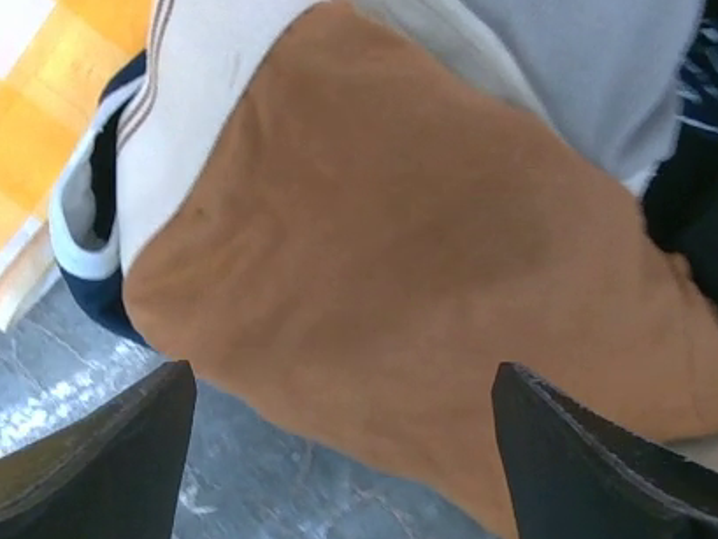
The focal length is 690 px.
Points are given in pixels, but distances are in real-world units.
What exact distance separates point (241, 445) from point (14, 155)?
0.373 feet

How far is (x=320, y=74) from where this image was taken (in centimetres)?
13.8

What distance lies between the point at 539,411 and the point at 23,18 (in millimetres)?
165

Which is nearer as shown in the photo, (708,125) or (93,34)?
(93,34)

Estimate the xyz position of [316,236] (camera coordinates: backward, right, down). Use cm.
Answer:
(-15.6, -1.0, -0.8)

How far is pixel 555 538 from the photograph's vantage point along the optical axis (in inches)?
4.02

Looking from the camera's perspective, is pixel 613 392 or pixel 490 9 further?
pixel 613 392

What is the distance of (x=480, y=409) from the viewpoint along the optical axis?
18.9cm

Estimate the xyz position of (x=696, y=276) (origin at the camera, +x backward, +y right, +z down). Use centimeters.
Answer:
(-21.0, 10.3, 0.2)

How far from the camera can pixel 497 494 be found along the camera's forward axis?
21.4 cm

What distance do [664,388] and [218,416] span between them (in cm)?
14.2

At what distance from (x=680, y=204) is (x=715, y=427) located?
0.079 m

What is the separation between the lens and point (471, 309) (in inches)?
6.70

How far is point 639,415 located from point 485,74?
0.121 metres

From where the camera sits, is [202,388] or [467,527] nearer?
[202,388]

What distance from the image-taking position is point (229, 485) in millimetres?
232

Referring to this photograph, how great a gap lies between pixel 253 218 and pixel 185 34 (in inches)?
1.62

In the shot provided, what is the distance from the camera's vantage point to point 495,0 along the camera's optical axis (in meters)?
0.158

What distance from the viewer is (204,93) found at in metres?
0.144

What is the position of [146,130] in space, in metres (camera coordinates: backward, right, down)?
(-0.161, -0.050, -0.033)

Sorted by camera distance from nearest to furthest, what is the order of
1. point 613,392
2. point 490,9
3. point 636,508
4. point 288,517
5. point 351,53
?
point 636,508 → point 351,53 → point 490,9 → point 613,392 → point 288,517

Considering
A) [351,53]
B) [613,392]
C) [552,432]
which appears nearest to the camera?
[552,432]

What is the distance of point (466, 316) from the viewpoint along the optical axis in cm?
17.1
